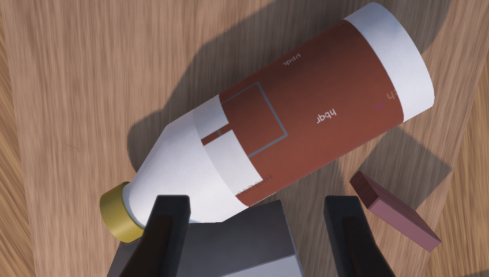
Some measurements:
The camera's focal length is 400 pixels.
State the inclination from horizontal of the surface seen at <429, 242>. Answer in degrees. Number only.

0

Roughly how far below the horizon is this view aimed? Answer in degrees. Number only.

69

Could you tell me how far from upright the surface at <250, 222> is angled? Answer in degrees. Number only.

0

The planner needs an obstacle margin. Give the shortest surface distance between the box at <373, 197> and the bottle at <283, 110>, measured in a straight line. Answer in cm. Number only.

3.4

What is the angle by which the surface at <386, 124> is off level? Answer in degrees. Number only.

36

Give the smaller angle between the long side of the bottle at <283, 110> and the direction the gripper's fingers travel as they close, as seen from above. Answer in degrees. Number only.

30

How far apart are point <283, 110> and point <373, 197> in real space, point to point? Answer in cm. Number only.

8.3

